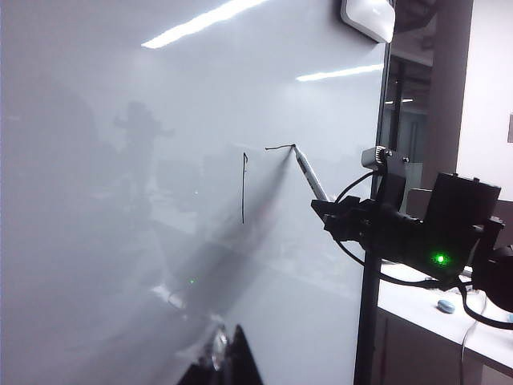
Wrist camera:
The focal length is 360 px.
**Is the whiteboard located at (131, 254) positioned less than 0.2 meters from the arm's fingertips? Yes or no?**
No

